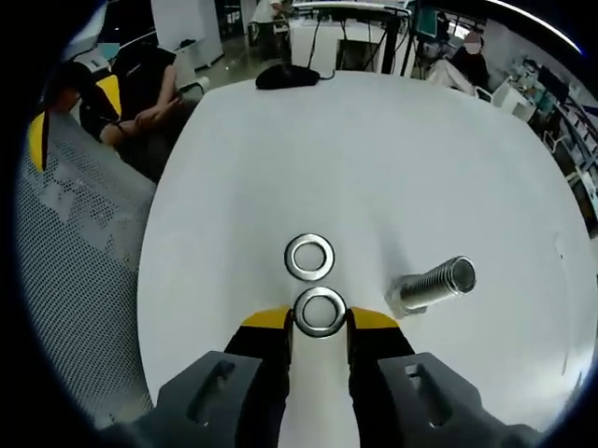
Query: Seen from the camera, which is farther off, the point at <201, 280> or the point at <221, 185>? Reply in plain English.
Result: The point at <221, 185> is deeper.
Query: Report the depth value at the point at <212, 245>. Reply in plain English.
Result: Maybe 5.9 in.
Query: the point at <338, 329> vs the point at <235, 170>, which is further away
Reply in plain English.
Result: It would be the point at <235, 170>.
Query: Tell me the distance from the viewpoint to the point at <357, 347>. Reply in plain English.
Result: The depth is 2.8 in.
Query: Range to the point at <334, 313>? Reply in plain English.
Result: I'd estimate 4.9 in.
